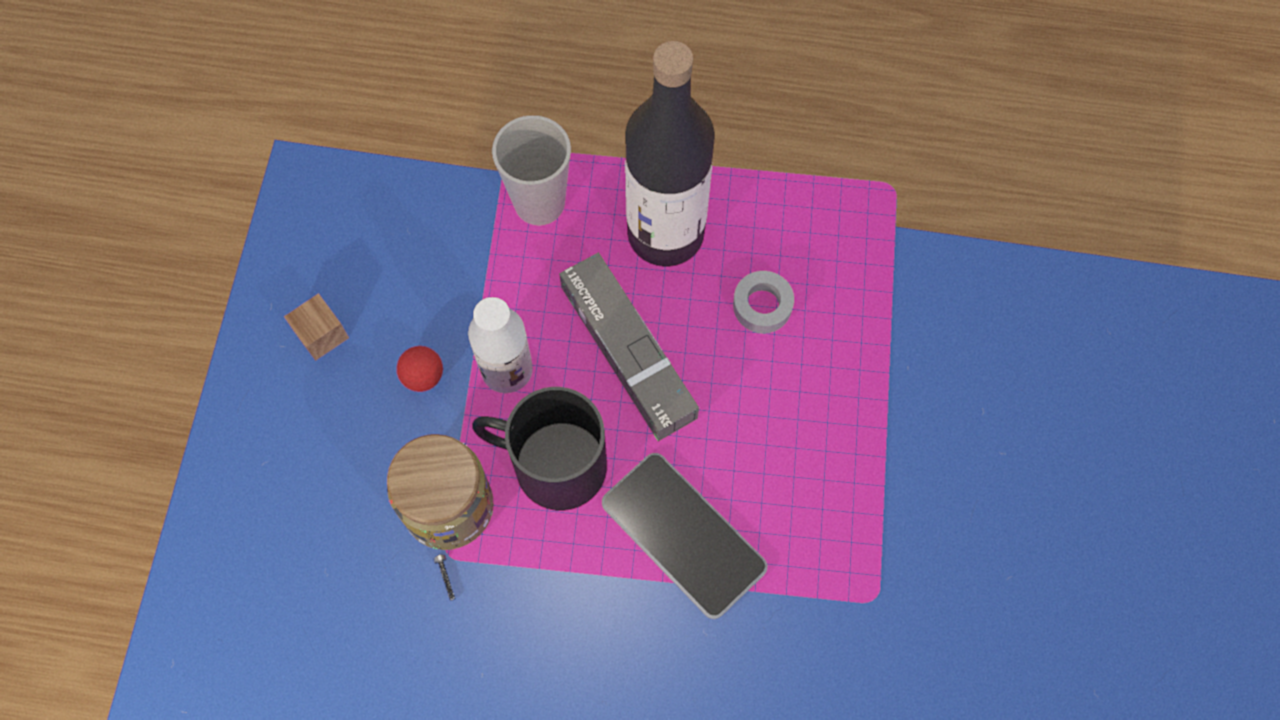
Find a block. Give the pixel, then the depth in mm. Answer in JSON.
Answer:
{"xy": [316, 327], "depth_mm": 1212}

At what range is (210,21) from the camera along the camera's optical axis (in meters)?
2.161

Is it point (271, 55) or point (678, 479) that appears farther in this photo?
point (271, 55)

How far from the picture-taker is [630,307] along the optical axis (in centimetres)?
121.9

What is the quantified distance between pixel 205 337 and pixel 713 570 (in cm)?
109.9

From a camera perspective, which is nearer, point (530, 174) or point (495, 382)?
point (495, 382)

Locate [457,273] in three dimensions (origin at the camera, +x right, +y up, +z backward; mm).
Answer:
(-176, 84, -1273)

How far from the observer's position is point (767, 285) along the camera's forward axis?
1.251 metres

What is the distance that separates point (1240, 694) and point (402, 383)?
0.786m

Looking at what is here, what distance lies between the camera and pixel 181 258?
2012 mm

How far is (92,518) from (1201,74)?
6.030 feet

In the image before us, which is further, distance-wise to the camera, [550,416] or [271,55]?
[271,55]

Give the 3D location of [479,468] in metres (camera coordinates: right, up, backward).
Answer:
(-0.136, -0.092, -1.117)

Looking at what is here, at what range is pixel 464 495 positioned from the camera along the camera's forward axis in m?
1.091

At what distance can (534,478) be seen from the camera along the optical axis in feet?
3.597

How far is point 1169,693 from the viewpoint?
1.135m

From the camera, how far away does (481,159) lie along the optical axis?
2.072 meters

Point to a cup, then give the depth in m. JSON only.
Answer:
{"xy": [531, 161], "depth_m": 1.270}

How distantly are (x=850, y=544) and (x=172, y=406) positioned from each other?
3.795 feet
